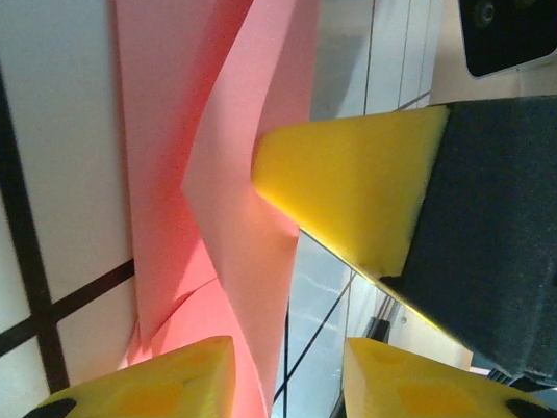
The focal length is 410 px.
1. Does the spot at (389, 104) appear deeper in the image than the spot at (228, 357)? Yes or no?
yes
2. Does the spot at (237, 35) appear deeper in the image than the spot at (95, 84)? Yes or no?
yes
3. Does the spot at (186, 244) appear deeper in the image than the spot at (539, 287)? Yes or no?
yes
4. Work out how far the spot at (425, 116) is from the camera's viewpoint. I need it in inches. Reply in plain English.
In camera coordinates, the spot at (425, 116) has a depth of 2.9 inches.
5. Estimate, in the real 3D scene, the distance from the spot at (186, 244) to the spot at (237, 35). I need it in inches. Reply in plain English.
As the crow flies, the spot at (186, 244) to the spot at (237, 35) is 2.1 inches.
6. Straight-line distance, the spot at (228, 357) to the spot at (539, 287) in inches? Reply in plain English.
The actual distance between the spot at (228, 357) and the spot at (539, 287) is close to 2.3 inches.
